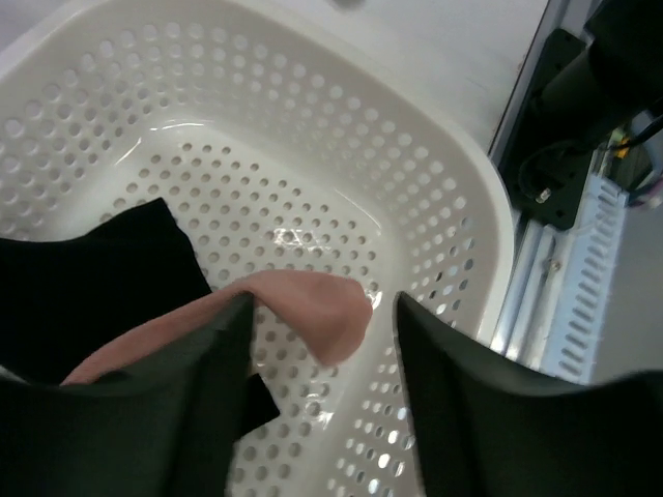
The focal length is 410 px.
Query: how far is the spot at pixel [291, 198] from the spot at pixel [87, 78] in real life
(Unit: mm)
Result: 125
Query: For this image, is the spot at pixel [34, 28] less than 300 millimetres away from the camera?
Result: Yes
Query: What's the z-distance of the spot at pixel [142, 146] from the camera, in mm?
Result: 249
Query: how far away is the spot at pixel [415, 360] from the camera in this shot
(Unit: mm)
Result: 114
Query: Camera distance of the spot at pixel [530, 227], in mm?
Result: 309
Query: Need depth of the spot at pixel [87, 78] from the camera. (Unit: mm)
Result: 197
